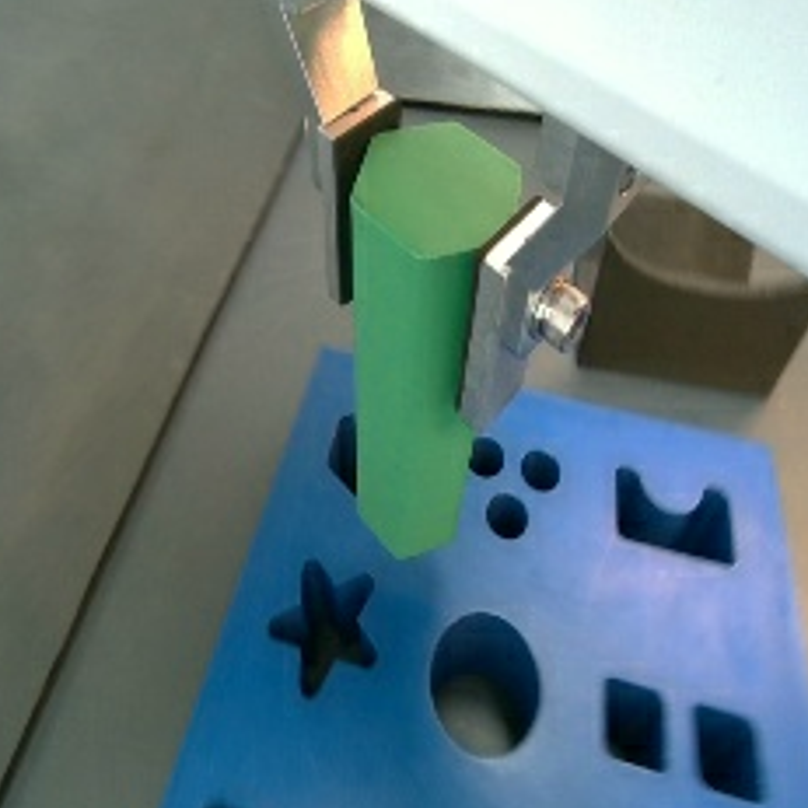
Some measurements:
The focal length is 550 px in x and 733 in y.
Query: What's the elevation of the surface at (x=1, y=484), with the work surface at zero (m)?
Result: 0.050
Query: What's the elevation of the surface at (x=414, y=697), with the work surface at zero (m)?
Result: 0.050
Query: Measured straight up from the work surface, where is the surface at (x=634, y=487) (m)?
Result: 0.044
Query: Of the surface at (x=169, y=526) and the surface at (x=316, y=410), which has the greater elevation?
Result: surface at (x=316, y=410)
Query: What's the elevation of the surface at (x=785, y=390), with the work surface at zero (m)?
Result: 0.000
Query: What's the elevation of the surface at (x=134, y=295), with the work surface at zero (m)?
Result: 0.044
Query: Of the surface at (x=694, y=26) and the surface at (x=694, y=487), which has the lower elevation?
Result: surface at (x=694, y=487)
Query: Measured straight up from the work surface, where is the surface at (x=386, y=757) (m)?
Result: 0.050
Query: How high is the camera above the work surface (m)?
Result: 0.259
